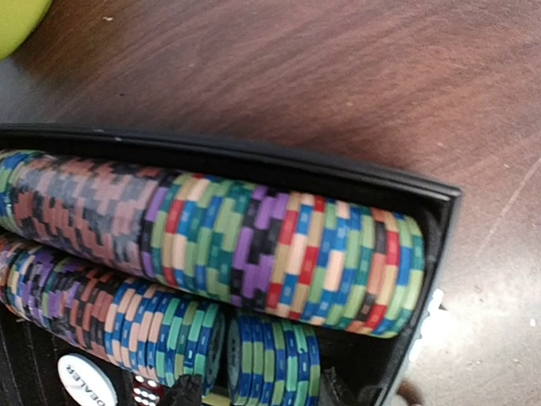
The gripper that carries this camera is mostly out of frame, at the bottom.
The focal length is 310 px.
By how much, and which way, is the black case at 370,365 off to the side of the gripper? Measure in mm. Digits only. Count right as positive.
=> 38
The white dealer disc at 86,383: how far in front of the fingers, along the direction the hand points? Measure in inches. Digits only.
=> 1.5
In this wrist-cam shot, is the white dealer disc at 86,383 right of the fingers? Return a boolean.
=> false
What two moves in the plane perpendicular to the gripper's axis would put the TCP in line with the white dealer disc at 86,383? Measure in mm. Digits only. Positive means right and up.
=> [-107, -67]
